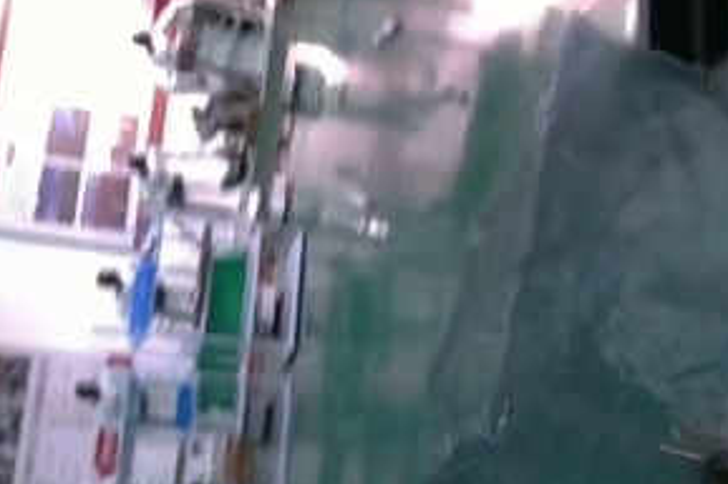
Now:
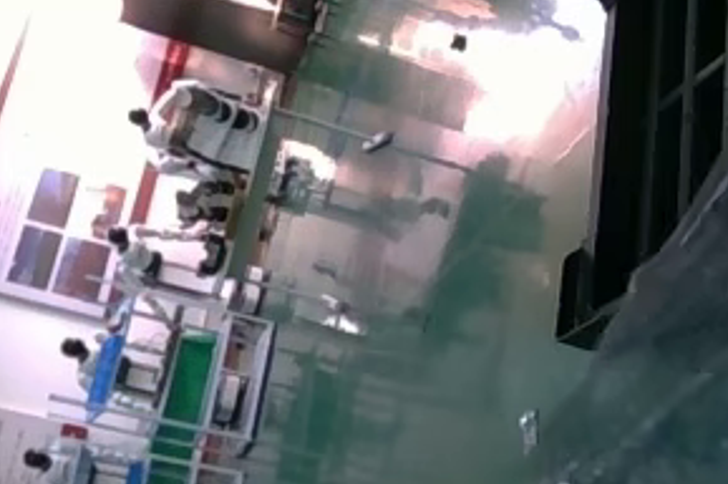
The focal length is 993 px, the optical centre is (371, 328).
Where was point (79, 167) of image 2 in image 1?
[88, 103]
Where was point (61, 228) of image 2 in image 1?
[80, 161]
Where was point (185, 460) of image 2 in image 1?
[232, 375]
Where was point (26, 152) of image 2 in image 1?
[34, 95]
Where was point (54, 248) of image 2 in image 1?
[75, 183]
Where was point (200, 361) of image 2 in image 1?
[234, 276]
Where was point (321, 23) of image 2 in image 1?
out of view
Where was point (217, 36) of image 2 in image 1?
out of view
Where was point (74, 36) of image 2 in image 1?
out of view
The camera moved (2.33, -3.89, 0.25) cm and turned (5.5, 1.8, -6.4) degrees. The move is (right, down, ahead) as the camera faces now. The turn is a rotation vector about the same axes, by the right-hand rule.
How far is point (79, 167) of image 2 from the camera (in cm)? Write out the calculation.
Same point in image 1: (88, 103)
Lens distortion: small
Corrected for the turn = (88, 103) rotated by (-5.5, -1.8, 6.4) degrees = (81, 168)
Shift in x = 81 - 79 = 2 px, too small to triangulate
Depth by eye ~ 748.9 cm
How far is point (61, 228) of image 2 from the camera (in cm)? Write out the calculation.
Same point in image 1: (80, 161)
Lens distortion: small
Corrected for the turn = (80, 161) rotated by (-5.5, -1.8, 6.4) degrees = (65, 224)
Shift in x = 65 - 61 = 4 px, too small to triangulate
Depth by eye ~ 735.7 cm
